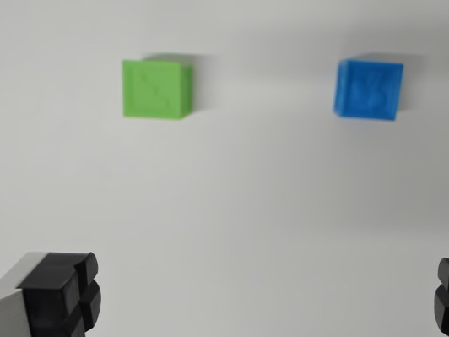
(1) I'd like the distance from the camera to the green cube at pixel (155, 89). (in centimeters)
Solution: 40.9 cm.
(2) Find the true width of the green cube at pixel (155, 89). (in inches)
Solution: 2.8 in.
